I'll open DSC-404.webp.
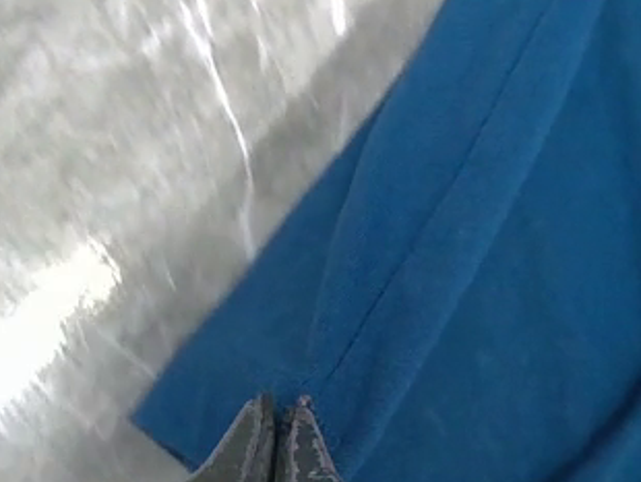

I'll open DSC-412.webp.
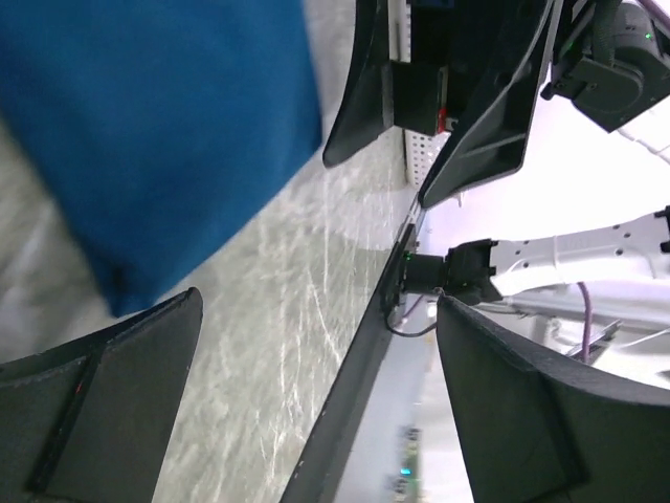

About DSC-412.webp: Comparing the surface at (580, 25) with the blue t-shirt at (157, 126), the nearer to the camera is the blue t-shirt at (157, 126).
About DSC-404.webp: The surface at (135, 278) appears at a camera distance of 9.6 inches.
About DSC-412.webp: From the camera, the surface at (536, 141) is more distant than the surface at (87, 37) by 23.8 inches.
